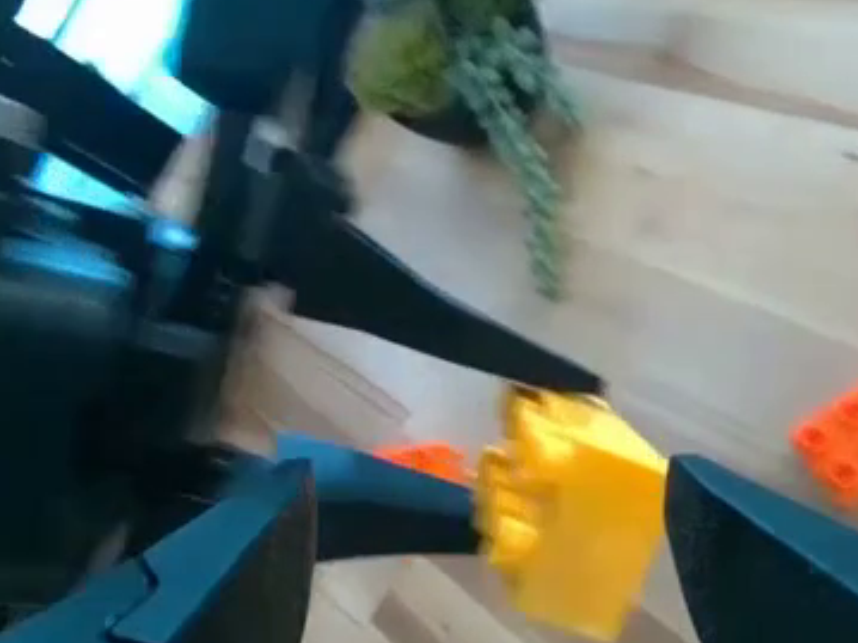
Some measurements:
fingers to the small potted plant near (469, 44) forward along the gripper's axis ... 12 inches.
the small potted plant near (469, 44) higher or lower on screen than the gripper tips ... Higher.
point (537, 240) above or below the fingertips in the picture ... Above.
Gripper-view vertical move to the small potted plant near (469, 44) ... Up.
